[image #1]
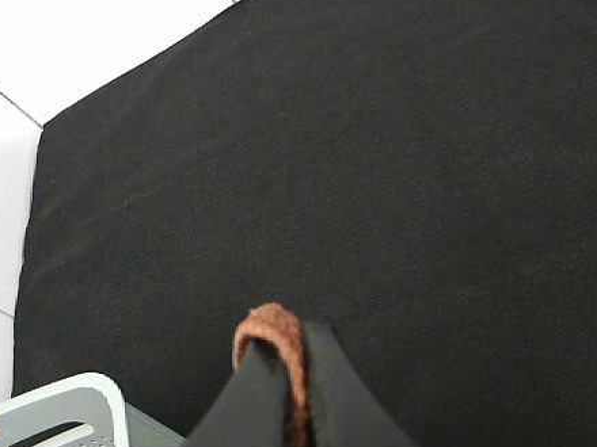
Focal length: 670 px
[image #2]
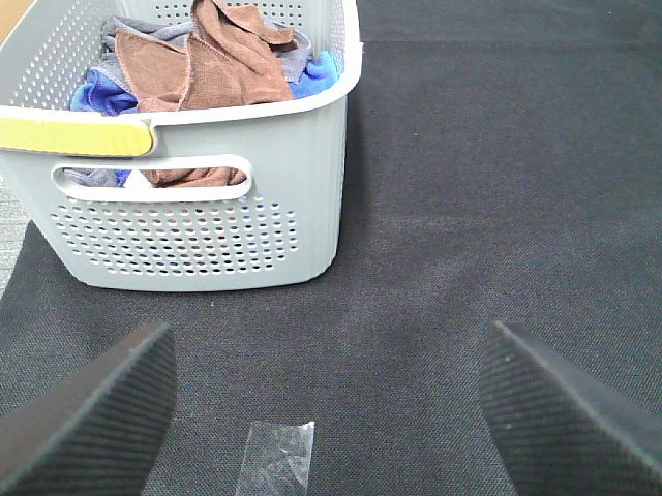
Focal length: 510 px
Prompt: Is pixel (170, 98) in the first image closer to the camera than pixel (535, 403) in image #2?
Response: No

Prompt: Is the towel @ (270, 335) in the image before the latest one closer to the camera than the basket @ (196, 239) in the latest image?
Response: Yes

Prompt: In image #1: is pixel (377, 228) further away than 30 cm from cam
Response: Yes

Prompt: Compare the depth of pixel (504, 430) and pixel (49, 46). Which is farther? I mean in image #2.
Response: Pixel (49, 46)

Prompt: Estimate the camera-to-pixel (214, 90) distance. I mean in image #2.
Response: Roughly 41.9 cm

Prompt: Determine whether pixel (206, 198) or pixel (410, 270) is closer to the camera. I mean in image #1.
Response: Pixel (410, 270)

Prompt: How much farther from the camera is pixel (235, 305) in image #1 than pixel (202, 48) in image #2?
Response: 27.6 cm

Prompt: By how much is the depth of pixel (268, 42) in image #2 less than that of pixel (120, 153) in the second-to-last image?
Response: 41.1 cm

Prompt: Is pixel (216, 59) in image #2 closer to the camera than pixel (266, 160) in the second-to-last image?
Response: Yes

